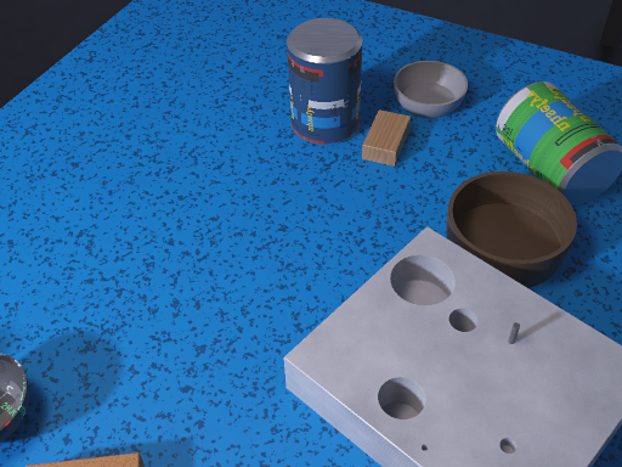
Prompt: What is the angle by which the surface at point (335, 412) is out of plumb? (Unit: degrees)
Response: 0°

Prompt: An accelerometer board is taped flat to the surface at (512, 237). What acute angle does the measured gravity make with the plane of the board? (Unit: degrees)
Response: 90°

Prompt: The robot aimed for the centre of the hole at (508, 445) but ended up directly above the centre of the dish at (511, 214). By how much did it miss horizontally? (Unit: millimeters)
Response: 224 millimeters

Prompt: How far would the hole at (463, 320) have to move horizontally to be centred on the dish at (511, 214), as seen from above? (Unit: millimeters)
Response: 129 millimeters

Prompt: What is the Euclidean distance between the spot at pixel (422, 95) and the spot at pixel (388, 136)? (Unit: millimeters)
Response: 99 millimeters

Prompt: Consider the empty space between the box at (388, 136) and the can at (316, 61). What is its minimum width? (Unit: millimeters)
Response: 17 millimeters

